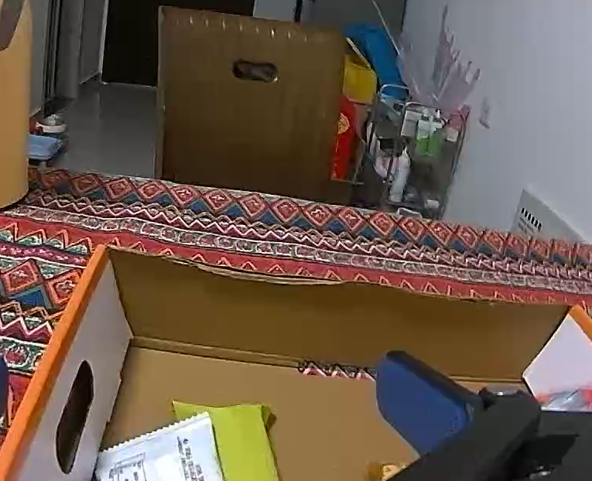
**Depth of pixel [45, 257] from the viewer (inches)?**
16.6 in

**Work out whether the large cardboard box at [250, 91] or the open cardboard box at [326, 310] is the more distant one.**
The large cardboard box

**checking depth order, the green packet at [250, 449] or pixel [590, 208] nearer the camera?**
The green packet at [250, 449]

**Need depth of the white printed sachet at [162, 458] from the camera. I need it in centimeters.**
24.5 cm

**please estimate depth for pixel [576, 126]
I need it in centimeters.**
133.1 cm

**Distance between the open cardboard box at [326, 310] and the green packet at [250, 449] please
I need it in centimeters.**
11.6 cm

